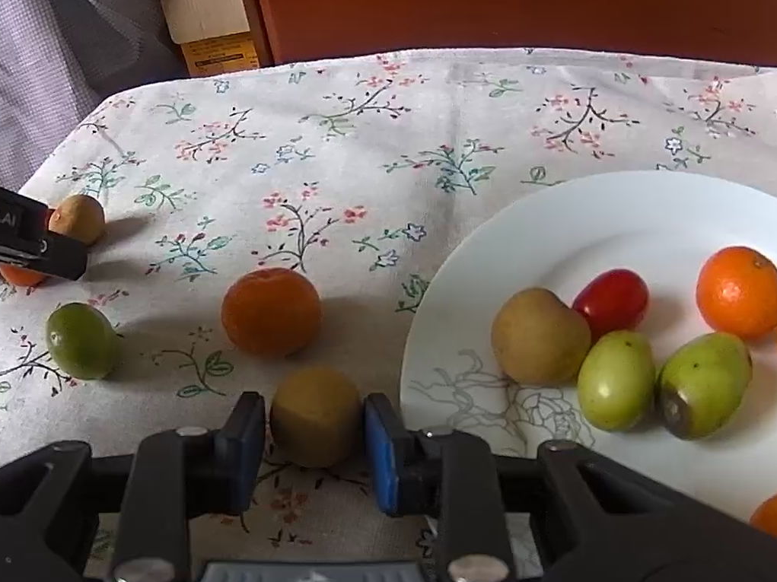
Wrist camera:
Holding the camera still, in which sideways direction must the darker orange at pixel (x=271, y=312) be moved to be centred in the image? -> right
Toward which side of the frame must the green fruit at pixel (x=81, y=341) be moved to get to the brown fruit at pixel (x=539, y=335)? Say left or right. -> right
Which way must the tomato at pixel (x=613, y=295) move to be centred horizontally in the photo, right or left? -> left
